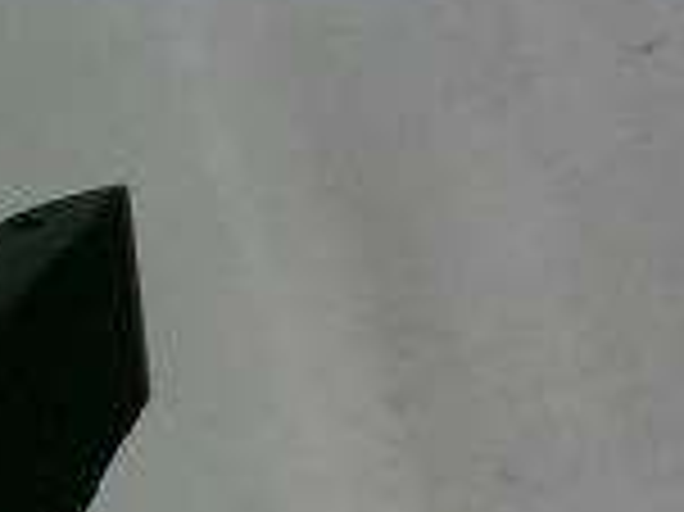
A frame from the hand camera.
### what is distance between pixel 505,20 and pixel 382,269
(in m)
0.052 m

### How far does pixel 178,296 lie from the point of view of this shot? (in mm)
190 mm

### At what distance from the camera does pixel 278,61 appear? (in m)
0.178 m

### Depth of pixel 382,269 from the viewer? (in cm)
18.8 cm

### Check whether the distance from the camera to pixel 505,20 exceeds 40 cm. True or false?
false

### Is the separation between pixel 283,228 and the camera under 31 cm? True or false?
true

